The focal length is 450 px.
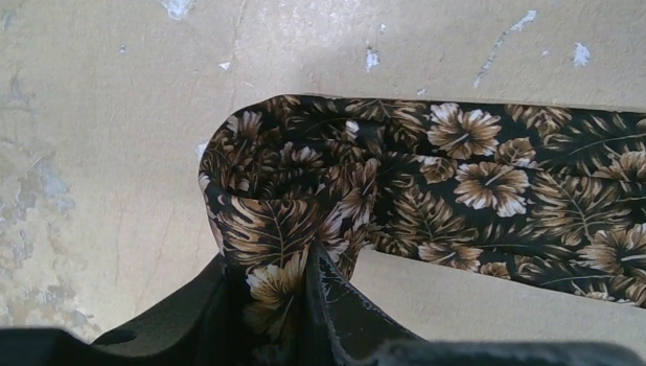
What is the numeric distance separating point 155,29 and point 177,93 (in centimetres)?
3.0

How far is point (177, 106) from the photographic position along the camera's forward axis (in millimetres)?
205

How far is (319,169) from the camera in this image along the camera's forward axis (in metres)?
0.161

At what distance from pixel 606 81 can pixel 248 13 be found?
13.4 cm

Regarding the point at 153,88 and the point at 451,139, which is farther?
the point at 153,88

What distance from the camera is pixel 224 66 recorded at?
0.632 feet

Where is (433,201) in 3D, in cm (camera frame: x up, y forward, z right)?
(-0.7, 17.3, 4.1)

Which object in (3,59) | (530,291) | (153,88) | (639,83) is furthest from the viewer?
(3,59)

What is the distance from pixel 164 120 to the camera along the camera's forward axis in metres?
0.210

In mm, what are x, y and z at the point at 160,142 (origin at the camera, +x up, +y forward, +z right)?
(20, 214, -79)

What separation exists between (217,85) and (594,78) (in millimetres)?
144

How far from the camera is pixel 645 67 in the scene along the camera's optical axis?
5.85 inches

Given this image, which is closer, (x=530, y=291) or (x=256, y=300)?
(x=256, y=300)

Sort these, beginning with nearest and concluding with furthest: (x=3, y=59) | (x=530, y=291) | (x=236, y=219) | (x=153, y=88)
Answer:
(x=236, y=219) < (x=530, y=291) < (x=153, y=88) < (x=3, y=59)

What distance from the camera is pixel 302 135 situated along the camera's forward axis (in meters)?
0.173

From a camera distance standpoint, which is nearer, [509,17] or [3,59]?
[509,17]

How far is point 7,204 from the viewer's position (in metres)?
0.261

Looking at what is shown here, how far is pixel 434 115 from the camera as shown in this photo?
0.167 meters

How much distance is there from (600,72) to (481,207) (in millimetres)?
59

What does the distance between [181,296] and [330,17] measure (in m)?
0.123

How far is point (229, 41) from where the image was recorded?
188mm

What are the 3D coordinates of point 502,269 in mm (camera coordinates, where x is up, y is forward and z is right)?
(-33, 177, 69)

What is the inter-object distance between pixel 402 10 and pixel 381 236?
0.088 meters
